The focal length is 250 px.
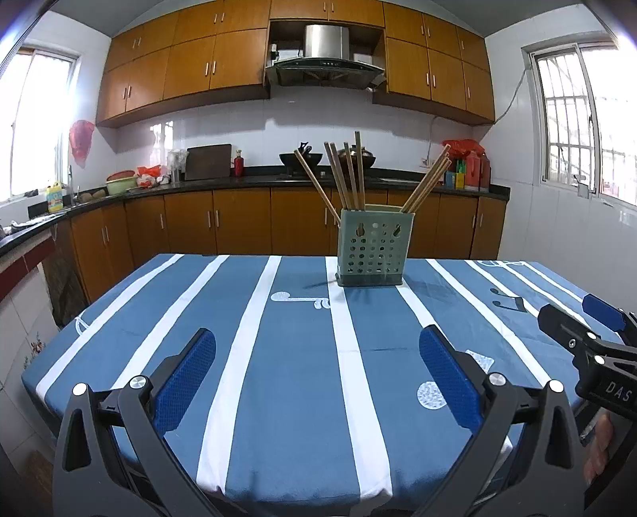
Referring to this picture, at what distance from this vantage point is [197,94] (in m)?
1.395

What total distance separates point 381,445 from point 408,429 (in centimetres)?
3.2

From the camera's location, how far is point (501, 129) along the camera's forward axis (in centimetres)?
150.9

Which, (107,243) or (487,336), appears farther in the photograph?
(107,243)

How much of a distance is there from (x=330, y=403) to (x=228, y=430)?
0.336 feet

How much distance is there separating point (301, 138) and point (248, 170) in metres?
0.525

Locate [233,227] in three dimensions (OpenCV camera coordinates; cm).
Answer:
(-55.2, -19.8, 153.0)

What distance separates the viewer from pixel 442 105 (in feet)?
5.147

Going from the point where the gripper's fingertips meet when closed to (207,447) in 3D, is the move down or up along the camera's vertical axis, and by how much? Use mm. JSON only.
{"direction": "down", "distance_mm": 128}

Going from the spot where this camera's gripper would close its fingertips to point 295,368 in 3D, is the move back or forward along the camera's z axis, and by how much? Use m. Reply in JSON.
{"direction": "forward", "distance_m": 0.127}

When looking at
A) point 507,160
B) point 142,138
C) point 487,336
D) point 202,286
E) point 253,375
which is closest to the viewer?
point 253,375

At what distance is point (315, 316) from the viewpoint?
35.8 cm

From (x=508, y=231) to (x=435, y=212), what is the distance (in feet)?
2.646

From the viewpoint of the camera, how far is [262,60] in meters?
1.311

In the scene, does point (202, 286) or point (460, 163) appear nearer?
point (202, 286)

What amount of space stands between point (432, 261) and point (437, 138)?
1.975m

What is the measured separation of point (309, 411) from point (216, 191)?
1.503 m

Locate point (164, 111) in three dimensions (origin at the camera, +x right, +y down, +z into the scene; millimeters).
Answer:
(-1357, -1299, 1564)

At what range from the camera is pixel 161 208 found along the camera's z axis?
1426mm

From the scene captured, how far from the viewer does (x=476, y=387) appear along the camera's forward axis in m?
0.060

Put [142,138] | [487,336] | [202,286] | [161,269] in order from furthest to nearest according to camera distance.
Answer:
1. [142,138]
2. [161,269]
3. [202,286]
4. [487,336]

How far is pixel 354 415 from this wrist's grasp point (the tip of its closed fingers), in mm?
136

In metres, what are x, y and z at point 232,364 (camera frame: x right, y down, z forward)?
(-0.098, 0.123, 0.253)

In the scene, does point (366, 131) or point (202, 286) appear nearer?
point (202, 286)

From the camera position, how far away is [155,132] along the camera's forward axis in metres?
1.710

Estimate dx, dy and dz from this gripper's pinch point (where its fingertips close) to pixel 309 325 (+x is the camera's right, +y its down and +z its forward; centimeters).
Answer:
(-1.1, 6.1, 20.6)

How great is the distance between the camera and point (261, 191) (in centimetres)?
147.0
